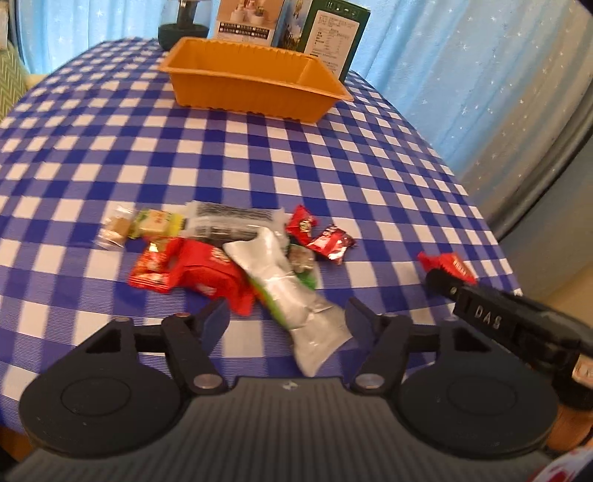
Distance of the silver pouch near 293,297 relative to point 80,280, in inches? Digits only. 6.6
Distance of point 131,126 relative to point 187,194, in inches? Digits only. 5.9
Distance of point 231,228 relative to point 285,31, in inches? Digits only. 21.9
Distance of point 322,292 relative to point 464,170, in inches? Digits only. 46.8
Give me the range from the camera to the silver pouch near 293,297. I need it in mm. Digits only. 190
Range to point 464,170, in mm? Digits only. 1060
